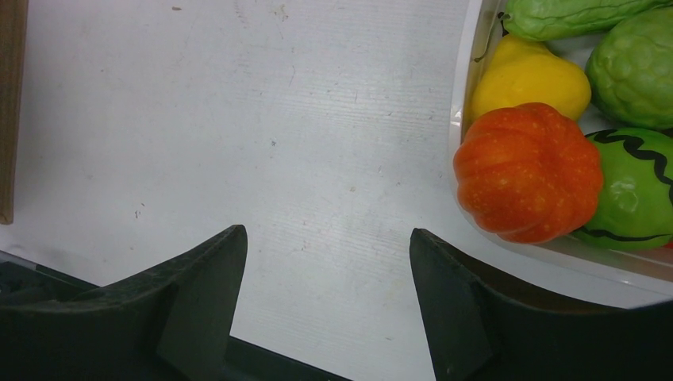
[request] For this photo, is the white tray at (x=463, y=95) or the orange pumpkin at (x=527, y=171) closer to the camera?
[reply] The orange pumpkin.
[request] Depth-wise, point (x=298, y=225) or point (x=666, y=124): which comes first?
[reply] Point (x=666, y=124).
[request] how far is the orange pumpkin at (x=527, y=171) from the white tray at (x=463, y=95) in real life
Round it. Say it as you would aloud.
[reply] Seven centimetres.
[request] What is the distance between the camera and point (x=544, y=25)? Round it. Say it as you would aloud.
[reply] Twenty-two centimetres.
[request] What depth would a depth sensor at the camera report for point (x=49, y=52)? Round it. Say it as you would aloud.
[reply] Forty-three centimetres.
